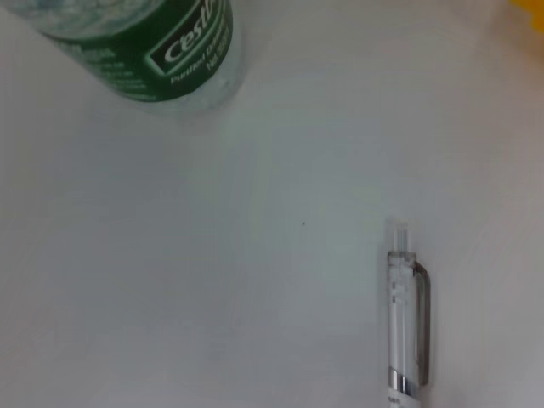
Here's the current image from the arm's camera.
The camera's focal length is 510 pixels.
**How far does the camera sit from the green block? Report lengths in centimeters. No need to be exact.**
green block not found

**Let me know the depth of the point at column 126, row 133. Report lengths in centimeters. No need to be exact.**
23

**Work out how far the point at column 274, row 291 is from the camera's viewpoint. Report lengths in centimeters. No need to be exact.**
21

